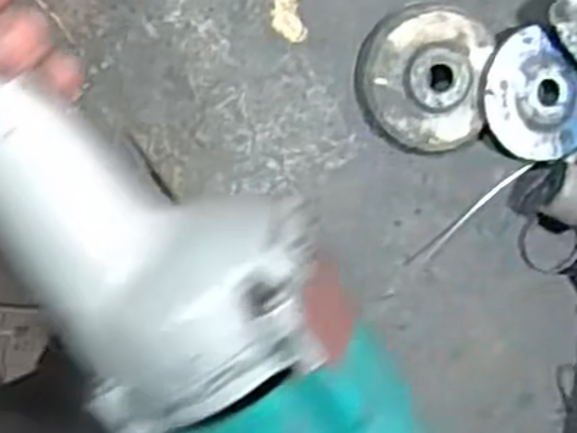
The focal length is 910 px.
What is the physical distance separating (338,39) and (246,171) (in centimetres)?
9.0

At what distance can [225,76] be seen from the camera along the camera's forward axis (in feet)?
1.663

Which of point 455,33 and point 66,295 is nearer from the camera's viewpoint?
point 66,295

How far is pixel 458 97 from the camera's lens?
51.7cm

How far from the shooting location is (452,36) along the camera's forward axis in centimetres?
51.4

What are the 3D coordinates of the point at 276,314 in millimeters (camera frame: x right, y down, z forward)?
(-4, 29, 273)

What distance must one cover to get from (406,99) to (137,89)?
0.150m

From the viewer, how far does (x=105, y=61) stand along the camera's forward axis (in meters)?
0.495

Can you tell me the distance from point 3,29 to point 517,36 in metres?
0.338

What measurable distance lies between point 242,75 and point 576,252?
0.221 meters

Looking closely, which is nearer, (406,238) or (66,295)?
(66,295)

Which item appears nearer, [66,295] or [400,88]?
[66,295]

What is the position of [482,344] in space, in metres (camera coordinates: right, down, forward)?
(0.114, 0.076, 0.551)

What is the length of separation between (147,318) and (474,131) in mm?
303

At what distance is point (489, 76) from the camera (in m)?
0.520

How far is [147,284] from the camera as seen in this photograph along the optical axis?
0.274 metres

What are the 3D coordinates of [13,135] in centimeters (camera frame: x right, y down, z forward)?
(-8.3, -2.4, 26.9)

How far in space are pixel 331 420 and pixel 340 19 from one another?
287mm

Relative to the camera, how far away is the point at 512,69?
0.520 m

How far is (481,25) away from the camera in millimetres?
518

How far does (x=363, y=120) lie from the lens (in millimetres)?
522
